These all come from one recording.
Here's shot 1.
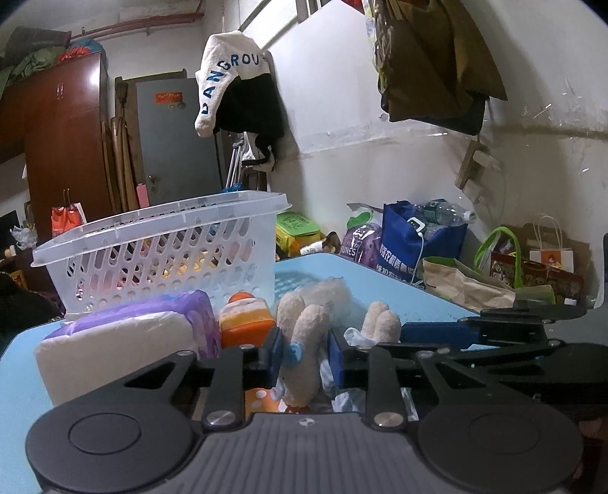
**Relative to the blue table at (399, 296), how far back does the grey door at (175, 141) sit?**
201.0 centimetres

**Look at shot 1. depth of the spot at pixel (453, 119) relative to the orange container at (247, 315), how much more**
26.8 centimetres

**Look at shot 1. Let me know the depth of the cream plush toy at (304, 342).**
14.9 centimetres

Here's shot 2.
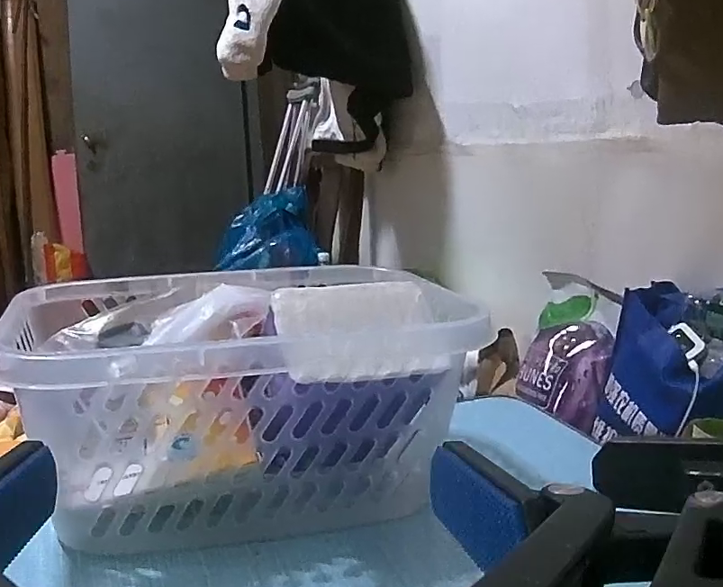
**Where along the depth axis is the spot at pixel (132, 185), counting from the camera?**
273.0 centimetres

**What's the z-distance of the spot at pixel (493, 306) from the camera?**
139.4 centimetres

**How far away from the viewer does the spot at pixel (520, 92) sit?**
122.4 centimetres

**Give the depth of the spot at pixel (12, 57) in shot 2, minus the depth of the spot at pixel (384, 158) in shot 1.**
153.4 centimetres

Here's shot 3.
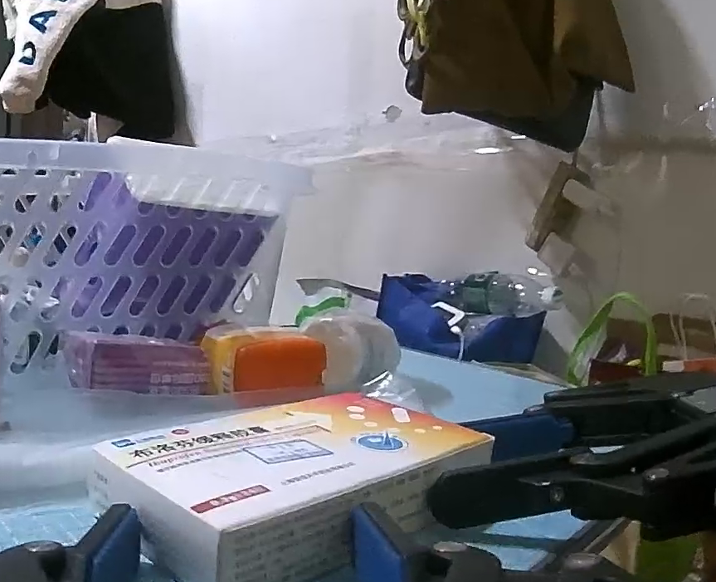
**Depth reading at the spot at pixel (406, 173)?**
108.6 centimetres

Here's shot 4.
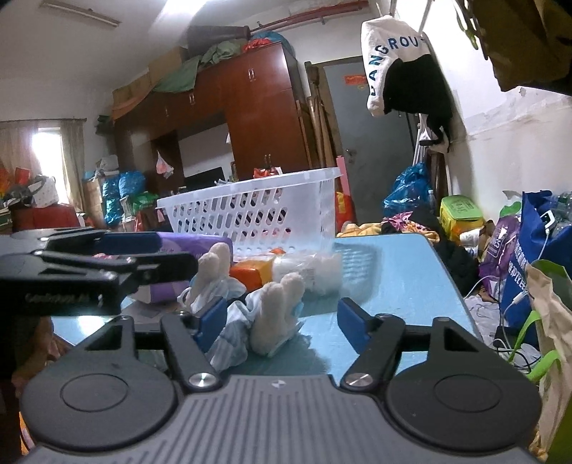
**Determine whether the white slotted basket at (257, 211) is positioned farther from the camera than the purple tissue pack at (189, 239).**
yes

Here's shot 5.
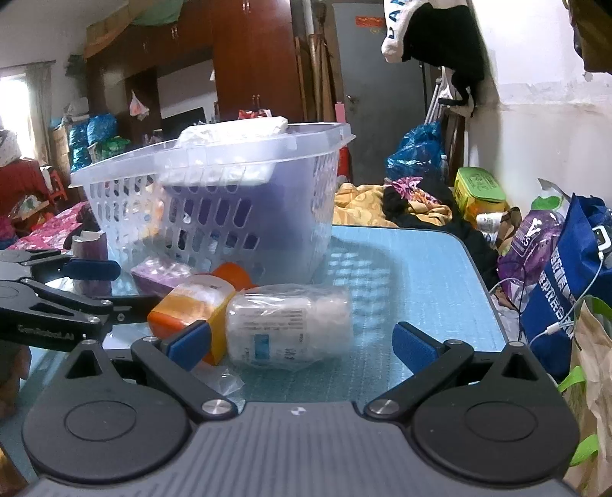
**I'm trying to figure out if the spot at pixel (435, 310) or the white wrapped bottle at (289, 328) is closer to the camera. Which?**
the white wrapped bottle at (289, 328)

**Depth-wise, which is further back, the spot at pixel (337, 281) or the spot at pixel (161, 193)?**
the spot at pixel (337, 281)

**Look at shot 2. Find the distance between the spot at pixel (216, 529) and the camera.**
36.2 centimetres

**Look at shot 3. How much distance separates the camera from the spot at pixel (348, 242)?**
118.2 centimetres

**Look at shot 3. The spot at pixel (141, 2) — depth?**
148.9 centimetres

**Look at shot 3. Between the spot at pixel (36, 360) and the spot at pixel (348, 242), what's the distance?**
92.3 centimetres

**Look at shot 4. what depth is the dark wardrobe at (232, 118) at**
262.6 centimetres

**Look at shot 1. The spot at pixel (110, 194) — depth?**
194.0 centimetres

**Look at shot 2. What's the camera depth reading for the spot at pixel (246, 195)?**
299.8 centimetres

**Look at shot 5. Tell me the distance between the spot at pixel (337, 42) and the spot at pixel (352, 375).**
282.3 centimetres

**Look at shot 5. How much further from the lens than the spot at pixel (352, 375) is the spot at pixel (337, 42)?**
193.3 centimetres

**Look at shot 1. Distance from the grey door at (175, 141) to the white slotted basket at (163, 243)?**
267.1 centimetres

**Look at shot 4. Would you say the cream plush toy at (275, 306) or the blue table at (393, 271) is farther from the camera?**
the blue table

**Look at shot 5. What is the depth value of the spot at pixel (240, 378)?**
16.1 centimetres

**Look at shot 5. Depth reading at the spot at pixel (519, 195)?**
78.2 centimetres

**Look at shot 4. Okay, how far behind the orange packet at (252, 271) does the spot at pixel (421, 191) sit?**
120.0 centimetres

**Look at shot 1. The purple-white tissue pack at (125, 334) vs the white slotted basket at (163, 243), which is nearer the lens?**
the purple-white tissue pack

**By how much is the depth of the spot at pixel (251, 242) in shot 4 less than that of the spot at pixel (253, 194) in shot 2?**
264.6 centimetres

